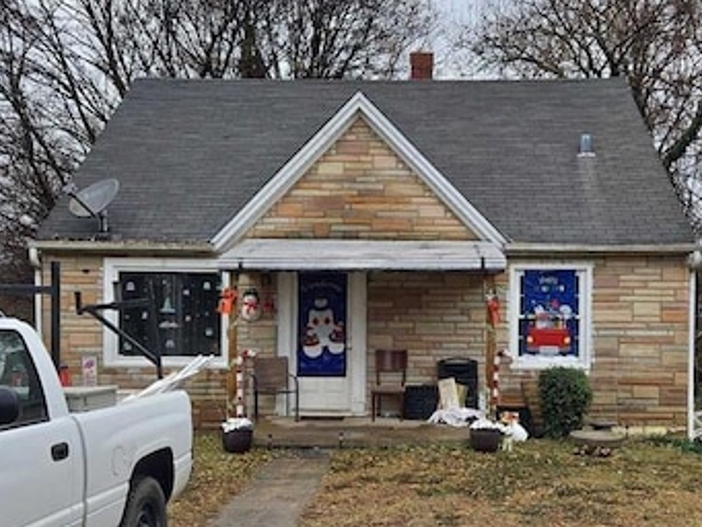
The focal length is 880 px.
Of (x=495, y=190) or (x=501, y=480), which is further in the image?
(x=495, y=190)

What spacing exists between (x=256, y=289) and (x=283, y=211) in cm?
122

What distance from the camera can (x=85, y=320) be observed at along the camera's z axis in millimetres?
13444

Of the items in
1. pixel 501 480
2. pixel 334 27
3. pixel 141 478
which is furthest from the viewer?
pixel 334 27

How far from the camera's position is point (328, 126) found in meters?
12.9

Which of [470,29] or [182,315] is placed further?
[470,29]

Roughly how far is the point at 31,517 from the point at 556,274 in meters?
10.2

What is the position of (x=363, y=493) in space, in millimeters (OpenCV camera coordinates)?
(123, 2255, 8576)

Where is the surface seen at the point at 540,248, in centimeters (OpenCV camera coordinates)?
(280, -23, 1293)

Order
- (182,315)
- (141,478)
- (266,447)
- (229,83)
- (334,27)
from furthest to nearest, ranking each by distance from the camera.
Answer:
(334,27) > (229,83) > (182,315) > (266,447) > (141,478)

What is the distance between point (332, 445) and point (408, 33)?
72.0ft

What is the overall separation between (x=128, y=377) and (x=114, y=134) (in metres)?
4.89

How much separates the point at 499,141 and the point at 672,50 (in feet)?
49.5

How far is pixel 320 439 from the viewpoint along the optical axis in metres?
11.5

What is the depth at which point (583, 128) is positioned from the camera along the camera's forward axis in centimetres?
1598

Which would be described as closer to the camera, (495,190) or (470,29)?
(495,190)

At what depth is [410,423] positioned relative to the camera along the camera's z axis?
11.7 meters

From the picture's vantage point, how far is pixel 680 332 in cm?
1286

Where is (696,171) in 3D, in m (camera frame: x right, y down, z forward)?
(11.16, -2.96, 28.14)

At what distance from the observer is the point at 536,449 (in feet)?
37.0

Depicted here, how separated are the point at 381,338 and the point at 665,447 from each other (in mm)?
4366

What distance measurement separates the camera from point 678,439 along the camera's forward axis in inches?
495

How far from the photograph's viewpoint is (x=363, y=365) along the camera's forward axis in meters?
13.2
